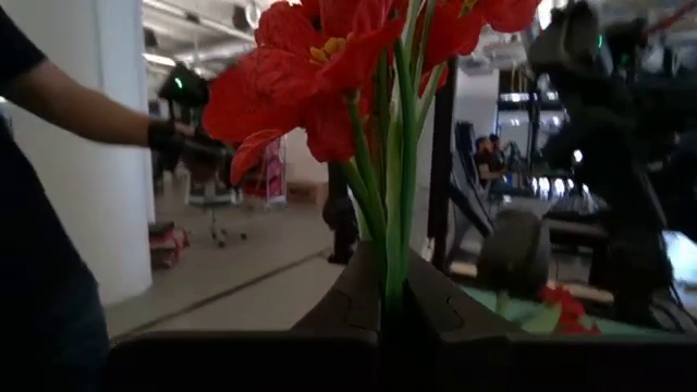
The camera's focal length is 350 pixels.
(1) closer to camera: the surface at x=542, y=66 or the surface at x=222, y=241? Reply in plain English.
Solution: The surface at x=542, y=66 is the nearer one.
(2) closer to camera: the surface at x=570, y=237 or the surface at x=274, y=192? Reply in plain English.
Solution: The surface at x=570, y=237 is the nearer one.
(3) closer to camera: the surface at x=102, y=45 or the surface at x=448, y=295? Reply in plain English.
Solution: The surface at x=448, y=295 is the nearer one.
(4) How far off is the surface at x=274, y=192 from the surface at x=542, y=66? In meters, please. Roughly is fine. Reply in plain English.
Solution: The distance is about 5.2 m.
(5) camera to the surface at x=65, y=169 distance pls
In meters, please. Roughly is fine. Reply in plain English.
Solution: It's about 2.2 m away.
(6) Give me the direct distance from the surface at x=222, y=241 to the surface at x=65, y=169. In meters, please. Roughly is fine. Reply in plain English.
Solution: The distance is about 1.8 m.
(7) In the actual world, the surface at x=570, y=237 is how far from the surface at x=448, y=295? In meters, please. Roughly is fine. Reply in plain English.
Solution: 1.3 m
